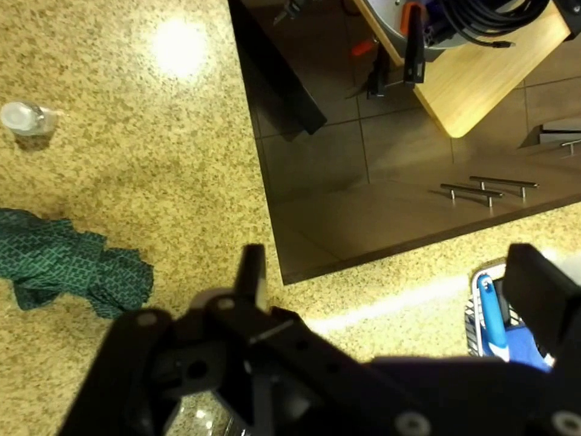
> please estimate depth for the surface at (281, 393)
Say it as you would aloud.
Ninety-eight millimetres.
> how far between the surface at (529, 206) and the surface at (486, 240)
Say it as you would aloud.
One hundred forty-two millimetres.
> What distance separates the surface at (529, 206) from the camera? Say it as you would aloud.
Seven hundred fifty-nine millimetres.
> camera to the surface at (309, 218) longer than camera to the surface at (486, 240)?
Yes.
> Which is nearest the camera out of the surface at (488, 197) and the surface at (505, 138)?
The surface at (488, 197).
